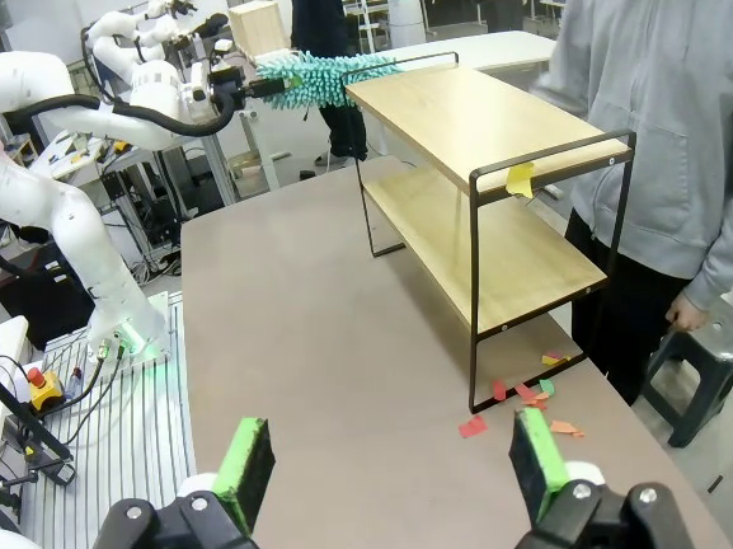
How far is it from the surface at <114, 4> over to the surface at <164, 226>? In meters, please. Leave out the unit.
4.49
How far is it from the surface at <635, 15> over to the surface at <147, 256>? In meters, please. Leave out the unit.
2.56
How far is it from the surface at <267, 31> over to the surface at <222, 357>? In meters, please. Leave out the unit.
2.05
distance camera the surface at <164, 226>
In meters, please. Leave out the unit.
2.42
How far away does the surface at <114, 4> sit from the point where this was shot? In meters, please. Leave out the unit.
4.62
How much farther off is the surface at <267, 31> than the surface at <635, 15>? In meters, please. Leave out the unit.
1.65
